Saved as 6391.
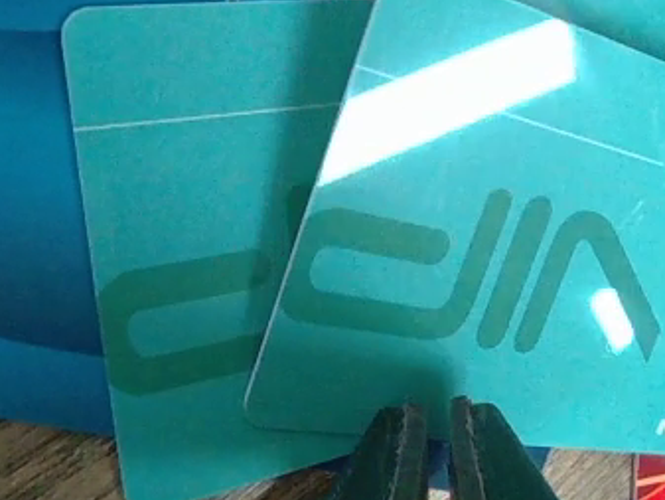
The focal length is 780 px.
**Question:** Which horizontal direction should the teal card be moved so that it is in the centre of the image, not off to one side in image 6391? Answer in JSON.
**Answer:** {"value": "left"}

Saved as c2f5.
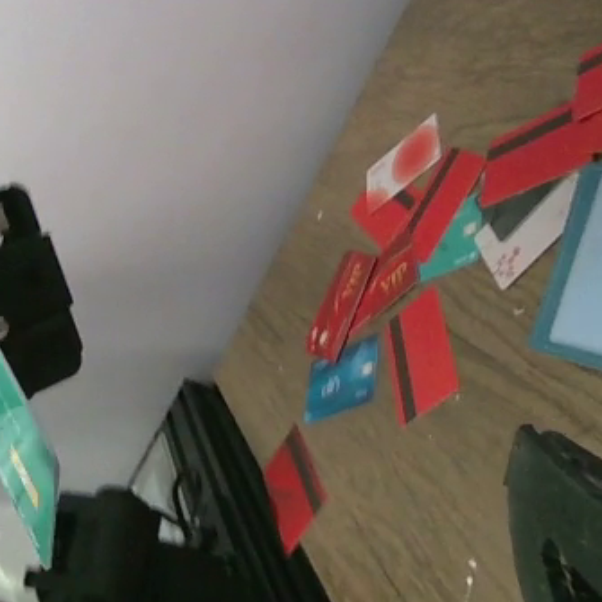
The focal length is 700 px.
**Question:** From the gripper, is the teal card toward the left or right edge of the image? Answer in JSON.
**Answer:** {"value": "left"}

